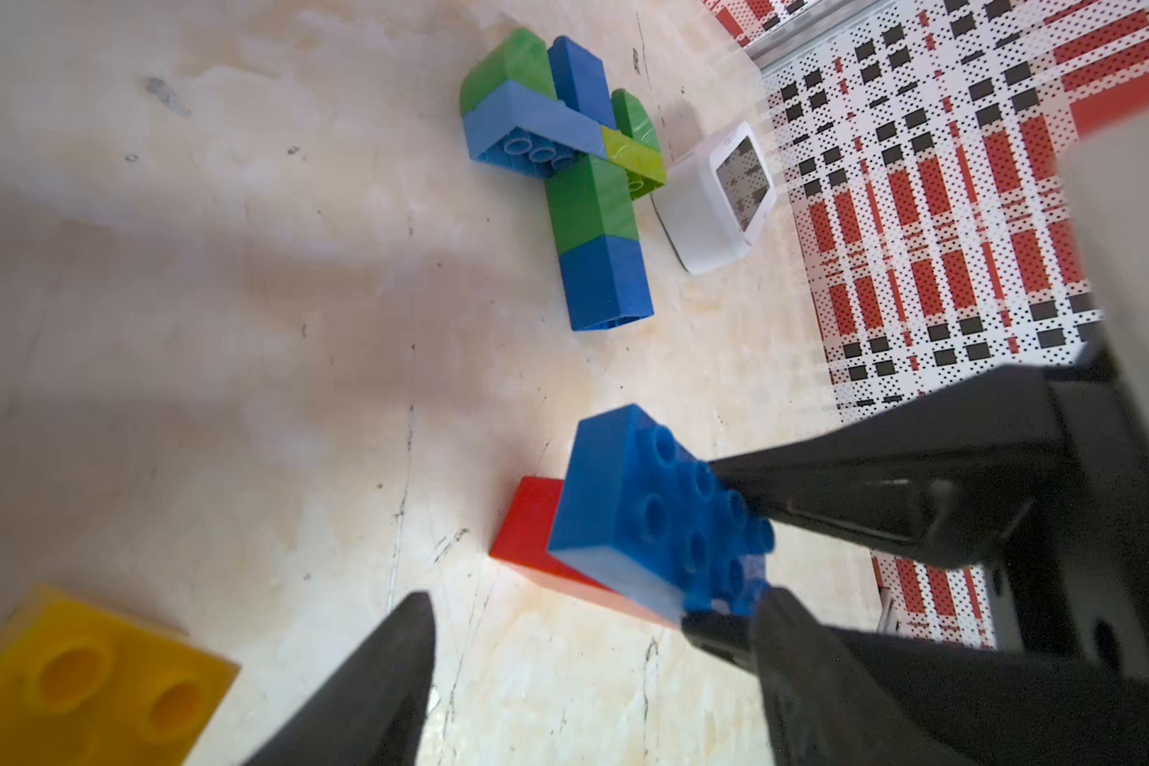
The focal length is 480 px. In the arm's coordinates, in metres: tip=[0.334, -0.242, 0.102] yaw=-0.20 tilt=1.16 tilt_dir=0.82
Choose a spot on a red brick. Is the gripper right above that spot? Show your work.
Red brick: at (526, 524)
Spot straight below the gripper: (373, 603)
Error right in the picture ≈ 0.049 m
Error up in the picture ≈ 0.023 m
Picture right, in the arm's axes = (cos(yaw), sin(yaw)) = (cos(-0.20), sin(-0.20)) = (0.980, -0.199)
Picture up, in the arm's axes = (-sin(yaw), cos(yaw)) = (0.199, 0.980)
Move = error right · picture right + error up · picture up = 0.049 · (0.980, -0.199) + 0.023 · (0.199, 0.980) = (0.053, 0.013) m
New position = tip + move = (0.334, -0.242) + (0.053, 0.013) = (0.387, -0.229) m
Length of the move = √(0.053² + 0.013²) = 0.055 m
Lined up (within 0.02 m)? 0.055 ≥ 0.02, so no
